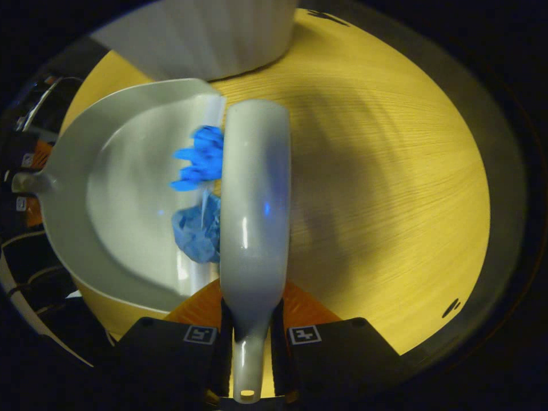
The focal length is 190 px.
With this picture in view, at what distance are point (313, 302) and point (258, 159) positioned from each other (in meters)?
0.097

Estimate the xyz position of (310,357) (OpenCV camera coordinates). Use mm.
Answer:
(18, 65, 49)

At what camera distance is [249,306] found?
8.5cm

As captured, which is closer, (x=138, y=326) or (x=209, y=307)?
(x=138, y=326)

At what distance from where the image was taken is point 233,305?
0.087 metres

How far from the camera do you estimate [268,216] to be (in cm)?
8.6

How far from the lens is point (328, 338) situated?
6.0cm

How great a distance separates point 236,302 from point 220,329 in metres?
0.020

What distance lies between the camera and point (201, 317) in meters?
0.077

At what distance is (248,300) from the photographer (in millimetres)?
85

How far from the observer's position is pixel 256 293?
3.33 inches

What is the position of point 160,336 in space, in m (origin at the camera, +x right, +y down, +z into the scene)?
(-0.047, 0.064, 0.050)

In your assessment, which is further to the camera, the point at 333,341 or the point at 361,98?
the point at 361,98

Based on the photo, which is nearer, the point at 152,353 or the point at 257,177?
the point at 152,353

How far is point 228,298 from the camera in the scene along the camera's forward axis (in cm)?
8.8

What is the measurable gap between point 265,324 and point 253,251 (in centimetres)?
5.5

